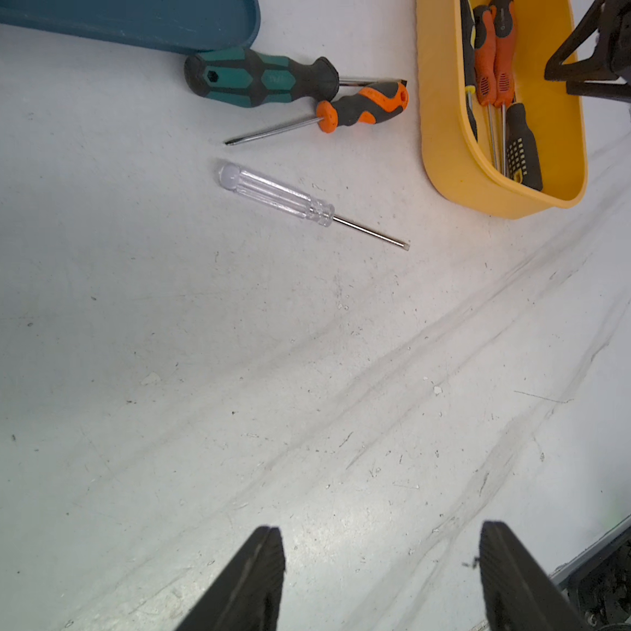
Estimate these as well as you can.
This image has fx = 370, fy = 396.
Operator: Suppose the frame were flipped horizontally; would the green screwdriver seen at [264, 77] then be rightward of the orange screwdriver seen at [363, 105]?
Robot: yes
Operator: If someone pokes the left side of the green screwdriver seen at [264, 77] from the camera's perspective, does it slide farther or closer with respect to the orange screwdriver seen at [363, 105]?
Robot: closer
